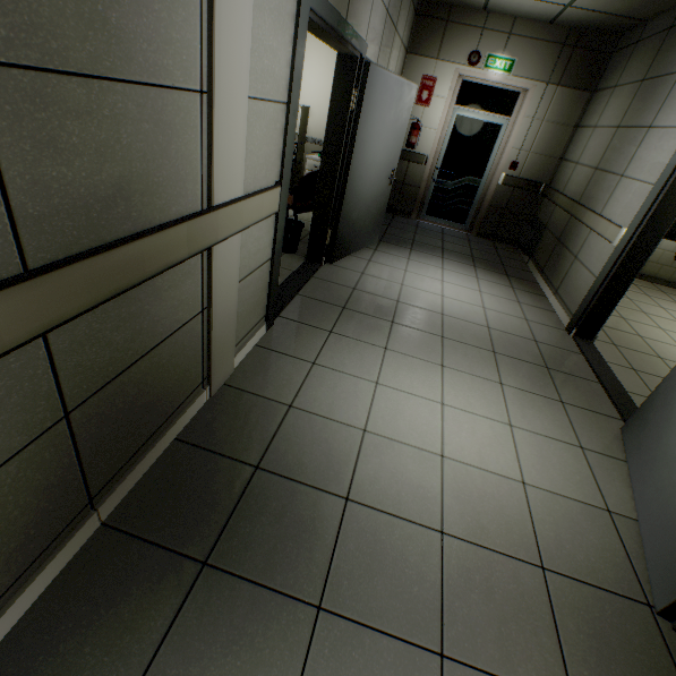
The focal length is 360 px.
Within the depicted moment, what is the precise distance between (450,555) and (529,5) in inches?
264

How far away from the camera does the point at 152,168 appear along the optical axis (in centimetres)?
125

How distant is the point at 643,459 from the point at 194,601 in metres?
2.65

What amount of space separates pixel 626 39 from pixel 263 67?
611 cm

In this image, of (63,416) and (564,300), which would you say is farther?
(564,300)

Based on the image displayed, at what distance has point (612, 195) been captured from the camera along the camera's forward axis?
412 cm

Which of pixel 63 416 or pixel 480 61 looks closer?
pixel 63 416

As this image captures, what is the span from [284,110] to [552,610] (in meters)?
2.90

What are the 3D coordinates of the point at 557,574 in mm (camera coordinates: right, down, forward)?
(1064, 1145, 1767)

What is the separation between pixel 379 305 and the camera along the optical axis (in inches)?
150

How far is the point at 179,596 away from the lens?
1414 mm

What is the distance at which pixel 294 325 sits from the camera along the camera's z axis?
3162mm

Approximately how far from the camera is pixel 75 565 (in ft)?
4.70

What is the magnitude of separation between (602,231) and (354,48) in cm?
323

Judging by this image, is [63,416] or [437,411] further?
[437,411]

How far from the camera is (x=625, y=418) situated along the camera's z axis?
2.91 metres

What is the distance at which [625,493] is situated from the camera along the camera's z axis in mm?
2287

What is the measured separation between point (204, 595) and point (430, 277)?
416 centimetres

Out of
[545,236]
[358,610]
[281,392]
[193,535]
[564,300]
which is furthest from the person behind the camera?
[545,236]

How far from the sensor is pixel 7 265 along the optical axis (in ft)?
2.93

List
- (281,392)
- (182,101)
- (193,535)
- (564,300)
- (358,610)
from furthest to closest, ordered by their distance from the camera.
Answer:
(564,300), (281,392), (193,535), (358,610), (182,101)

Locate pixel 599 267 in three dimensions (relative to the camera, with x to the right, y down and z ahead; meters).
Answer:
(2.87, -0.77, 3.94)

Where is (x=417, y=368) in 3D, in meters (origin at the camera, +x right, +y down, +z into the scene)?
(0.65, 0.25, 2.98)
